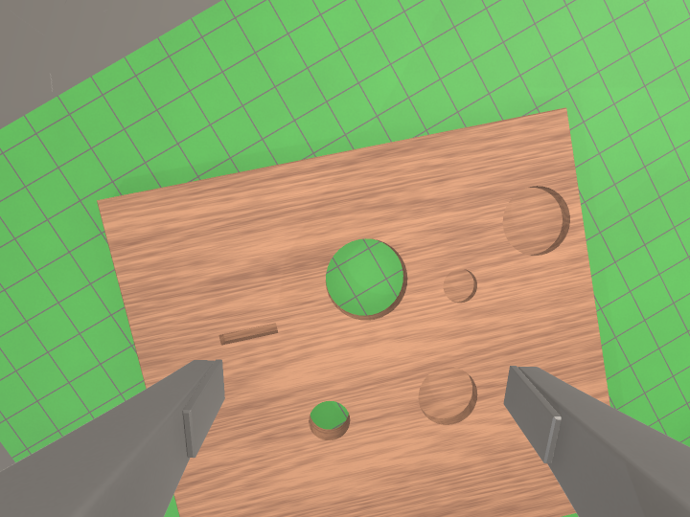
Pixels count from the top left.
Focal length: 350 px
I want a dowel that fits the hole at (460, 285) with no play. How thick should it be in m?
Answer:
About 0.014 metres.
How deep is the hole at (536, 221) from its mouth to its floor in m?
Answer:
About 0.005 metres.
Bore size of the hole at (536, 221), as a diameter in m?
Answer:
About 0.028 metres.
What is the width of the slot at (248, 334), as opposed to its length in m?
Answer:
About 0.004 metres.
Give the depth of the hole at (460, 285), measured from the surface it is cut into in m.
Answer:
About 0.003 metres.
